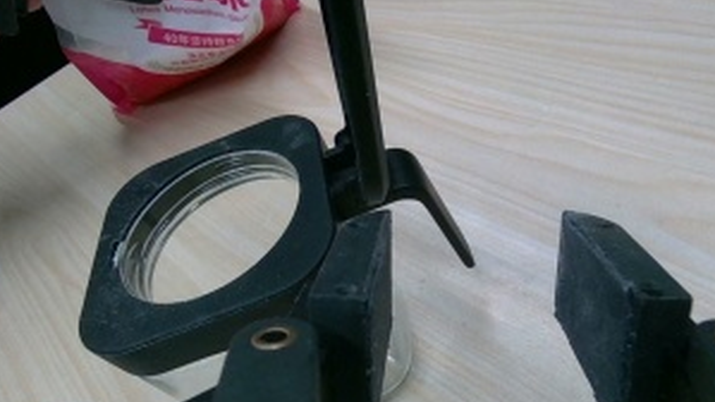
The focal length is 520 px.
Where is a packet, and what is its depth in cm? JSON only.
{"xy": [142, 46], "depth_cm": 29.1}
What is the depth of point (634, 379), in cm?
7.5
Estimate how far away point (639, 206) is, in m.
0.214
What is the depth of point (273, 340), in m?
0.071
